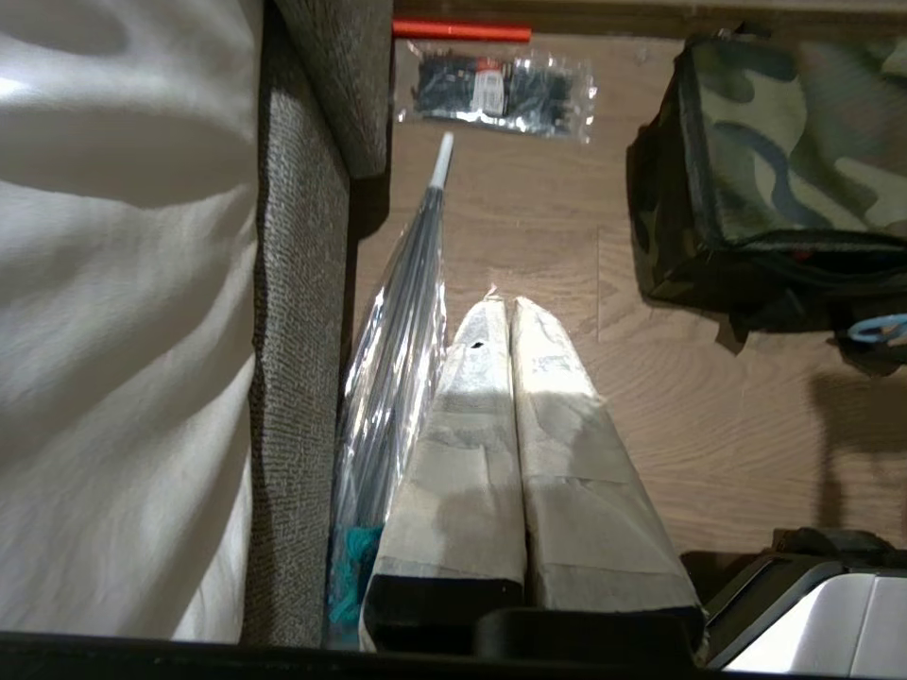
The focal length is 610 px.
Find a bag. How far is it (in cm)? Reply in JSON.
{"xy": [840, 161], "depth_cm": 50.8}
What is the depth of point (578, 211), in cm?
68.9
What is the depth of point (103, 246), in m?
0.19
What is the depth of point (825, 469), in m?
0.63
